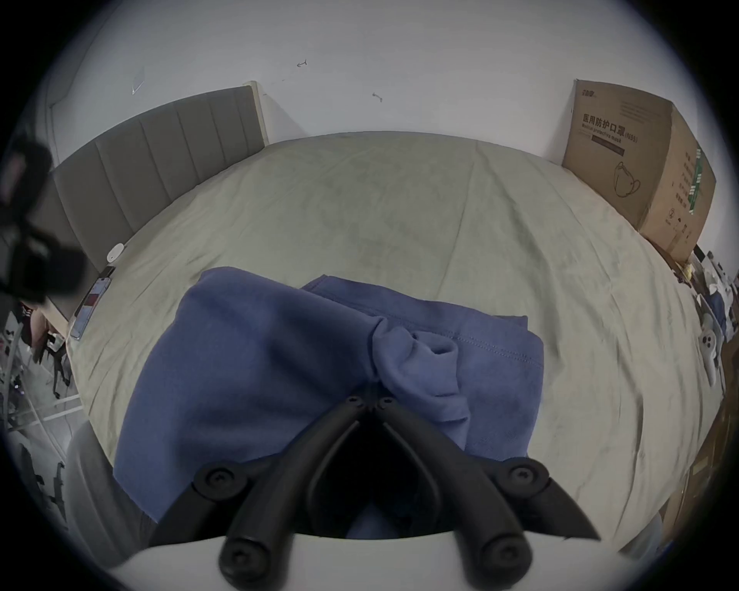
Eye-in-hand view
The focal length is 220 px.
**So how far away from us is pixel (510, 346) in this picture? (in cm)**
roughly 11.8cm

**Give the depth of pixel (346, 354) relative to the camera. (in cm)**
roughly 11.0cm

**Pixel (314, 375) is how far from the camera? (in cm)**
roughly 11.1cm

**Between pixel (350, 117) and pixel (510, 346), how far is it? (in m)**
roughly 1.085m

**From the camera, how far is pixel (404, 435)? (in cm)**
roughly 6.6cm

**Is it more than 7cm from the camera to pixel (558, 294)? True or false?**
true

